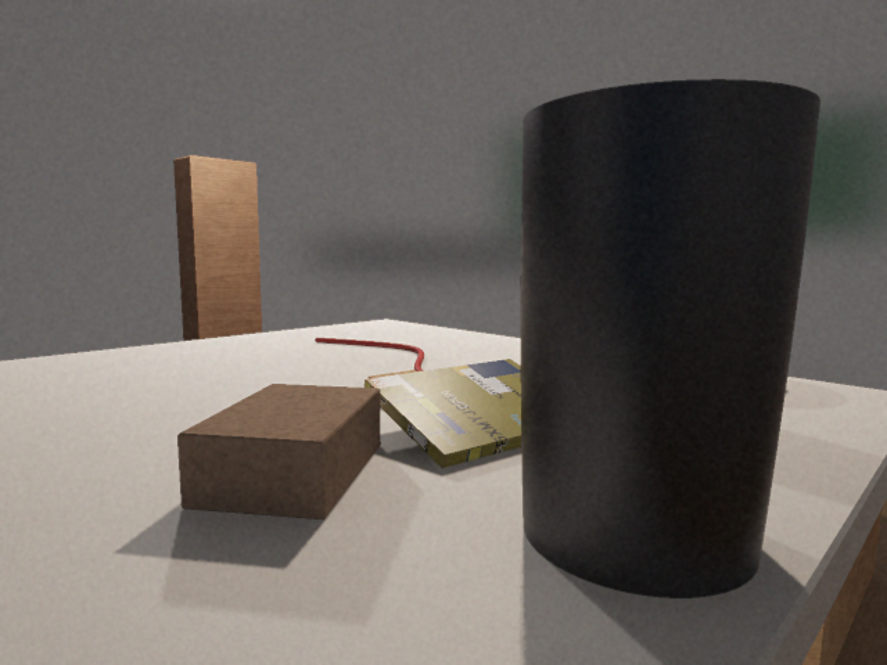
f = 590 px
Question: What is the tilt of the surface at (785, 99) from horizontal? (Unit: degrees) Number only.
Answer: 90

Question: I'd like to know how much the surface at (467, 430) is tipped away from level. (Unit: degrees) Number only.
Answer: 16

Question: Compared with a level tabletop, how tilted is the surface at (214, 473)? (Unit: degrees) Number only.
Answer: 90

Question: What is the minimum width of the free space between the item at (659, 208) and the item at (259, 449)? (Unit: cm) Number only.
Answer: 8.1

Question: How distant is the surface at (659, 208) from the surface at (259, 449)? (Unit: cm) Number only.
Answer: 18.0

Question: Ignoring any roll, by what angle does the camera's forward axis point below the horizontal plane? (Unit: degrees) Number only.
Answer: 8

